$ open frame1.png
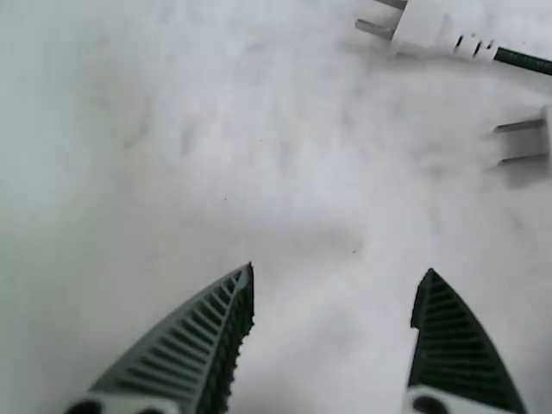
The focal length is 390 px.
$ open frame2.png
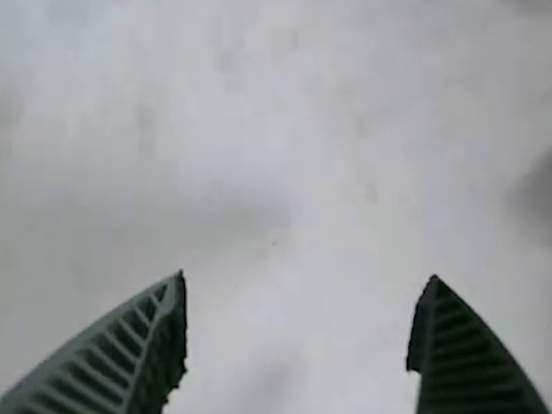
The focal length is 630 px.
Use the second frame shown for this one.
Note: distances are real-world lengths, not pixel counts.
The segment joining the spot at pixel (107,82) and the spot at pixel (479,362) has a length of 10.5 cm.
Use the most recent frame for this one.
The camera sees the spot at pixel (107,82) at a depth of 15.3 cm.
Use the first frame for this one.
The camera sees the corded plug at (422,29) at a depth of 13.8 cm.
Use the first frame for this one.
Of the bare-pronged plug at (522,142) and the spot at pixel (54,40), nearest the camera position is the bare-pronged plug at (522,142).
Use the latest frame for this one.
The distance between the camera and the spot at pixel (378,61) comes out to 15.0 cm.
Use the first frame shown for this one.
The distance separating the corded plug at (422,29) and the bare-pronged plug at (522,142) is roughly 5.2 cm.
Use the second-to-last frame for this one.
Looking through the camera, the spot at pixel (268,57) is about 14.9 cm away.
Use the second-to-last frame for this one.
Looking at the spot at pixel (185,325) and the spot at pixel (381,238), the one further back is the spot at pixel (381,238).
